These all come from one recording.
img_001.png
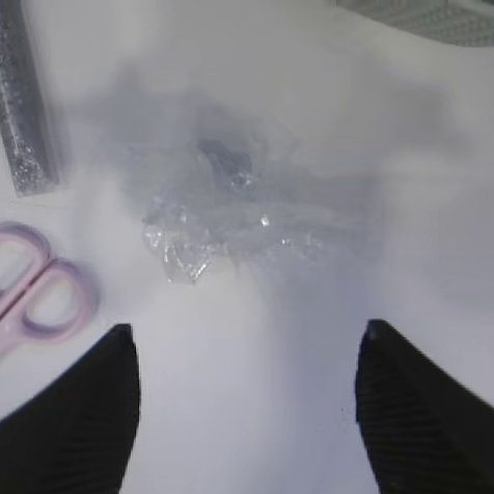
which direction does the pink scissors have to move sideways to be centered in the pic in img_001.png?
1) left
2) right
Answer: 2
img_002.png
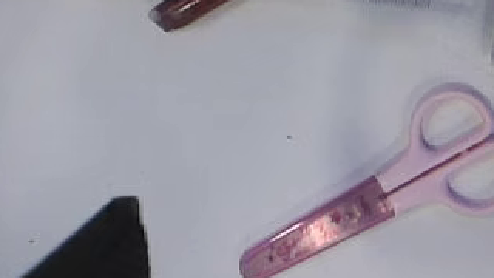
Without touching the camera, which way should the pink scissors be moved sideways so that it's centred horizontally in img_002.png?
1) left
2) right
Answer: 1
